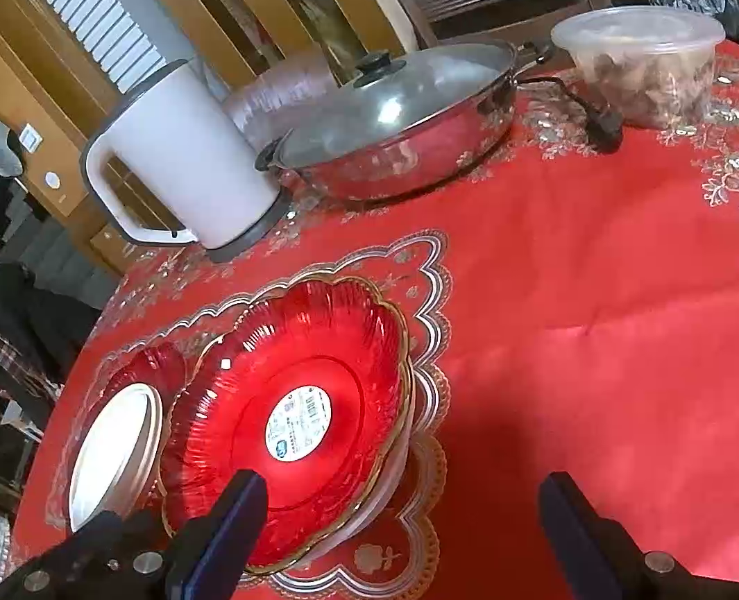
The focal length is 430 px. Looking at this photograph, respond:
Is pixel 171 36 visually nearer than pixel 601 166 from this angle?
No

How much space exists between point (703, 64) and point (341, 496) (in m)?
0.414

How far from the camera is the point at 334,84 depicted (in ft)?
3.078

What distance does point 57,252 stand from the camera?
9.698 feet

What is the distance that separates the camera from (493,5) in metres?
0.689

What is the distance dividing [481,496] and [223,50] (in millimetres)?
1094

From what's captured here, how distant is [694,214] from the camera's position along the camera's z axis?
22.2 centimetres

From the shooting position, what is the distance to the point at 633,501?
143 millimetres

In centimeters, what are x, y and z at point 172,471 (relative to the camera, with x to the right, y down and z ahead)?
(-11.4, 9.3, 20.9)

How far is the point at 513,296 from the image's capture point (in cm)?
25.5

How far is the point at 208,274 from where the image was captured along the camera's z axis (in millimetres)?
530

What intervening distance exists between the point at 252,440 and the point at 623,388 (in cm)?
19.8

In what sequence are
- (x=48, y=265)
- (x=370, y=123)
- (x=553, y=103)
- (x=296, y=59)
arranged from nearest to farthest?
(x=553, y=103), (x=370, y=123), (x=296, y=59), (x=48, y=265)

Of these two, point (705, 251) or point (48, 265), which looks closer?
point (705, 251)

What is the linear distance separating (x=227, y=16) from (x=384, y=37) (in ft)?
1.375

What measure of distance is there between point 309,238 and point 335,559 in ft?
1.047

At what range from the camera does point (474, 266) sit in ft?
0.950

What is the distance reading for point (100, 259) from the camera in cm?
130.1

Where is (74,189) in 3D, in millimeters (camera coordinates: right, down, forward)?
(-927, -382, 1082)

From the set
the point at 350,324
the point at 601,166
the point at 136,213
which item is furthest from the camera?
the point at 136,213

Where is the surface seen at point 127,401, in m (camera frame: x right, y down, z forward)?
(-0.219, 0.083, 0.330)

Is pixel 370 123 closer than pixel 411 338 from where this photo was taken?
No

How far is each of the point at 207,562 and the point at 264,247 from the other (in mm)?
440
